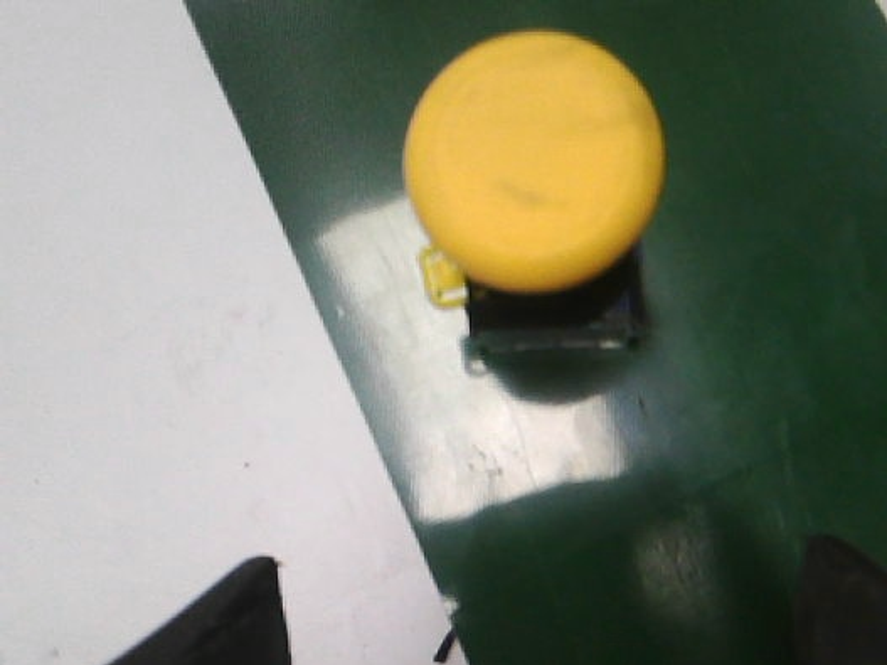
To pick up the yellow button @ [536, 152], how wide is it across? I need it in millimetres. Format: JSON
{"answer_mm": 36}
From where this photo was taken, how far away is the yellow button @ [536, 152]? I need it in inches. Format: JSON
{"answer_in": 4.5}
